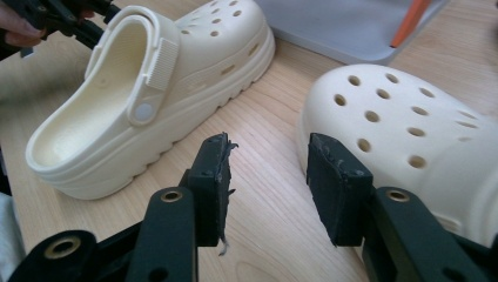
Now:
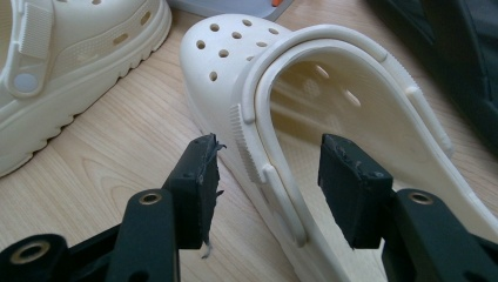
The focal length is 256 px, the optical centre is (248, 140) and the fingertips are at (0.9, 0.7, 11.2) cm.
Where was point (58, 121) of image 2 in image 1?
[159, 148]
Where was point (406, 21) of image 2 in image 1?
out of view
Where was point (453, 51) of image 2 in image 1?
out of view
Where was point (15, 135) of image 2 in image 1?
[124, 160]
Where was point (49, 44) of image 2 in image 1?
[171, 76]
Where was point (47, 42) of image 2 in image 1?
[170, 75]
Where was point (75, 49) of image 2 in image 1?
[189, 80]
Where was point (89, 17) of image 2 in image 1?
[207, 49]
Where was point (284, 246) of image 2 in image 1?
out of view
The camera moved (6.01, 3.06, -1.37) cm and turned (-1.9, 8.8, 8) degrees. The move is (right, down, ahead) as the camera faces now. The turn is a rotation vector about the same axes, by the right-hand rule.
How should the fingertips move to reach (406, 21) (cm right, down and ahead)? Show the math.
In image 1: out of view, so can't triangulate
Depth ~ 22.3 cm
Right of the camera ~ 14.0 cm
Down from the camera ~ -10.5 cm
From the fingertips = (right, down, depth) - fingertips = (14.0, -10.5, 22.3) - (0.9, 0.7, 11.2) = (13.1, -11.2, 11.1) cm
If I closed now, would that point be between the fingertips? no
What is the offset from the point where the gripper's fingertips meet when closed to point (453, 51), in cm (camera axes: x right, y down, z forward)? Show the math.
In image 1: out of view, so can't triangulate
Depth ~ 18.5 cm
Right of the camera ~ 15.0 cm
Down from the camera ~ -6.5 cm
From the fingertips = (right, down, depth) - fingertips = (15.0, -6.5, 18.5) - (0.9, 0.7, 11.2) = (14.1, -7.2, 7.3) cm
If I closed now, would that point be between the fingertips? no
